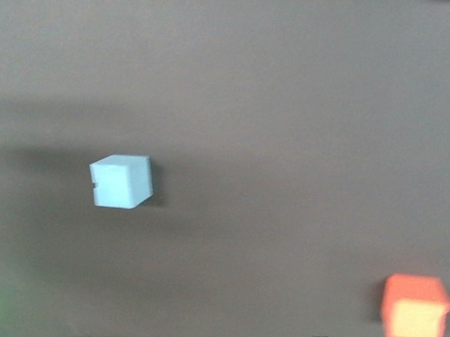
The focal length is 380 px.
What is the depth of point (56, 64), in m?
0.531
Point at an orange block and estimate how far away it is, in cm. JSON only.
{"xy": [415, 301], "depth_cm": 47.3}
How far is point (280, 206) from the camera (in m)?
0.529
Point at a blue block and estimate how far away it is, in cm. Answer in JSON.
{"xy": [122, 178], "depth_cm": 51.0}
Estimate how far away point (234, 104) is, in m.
0.491
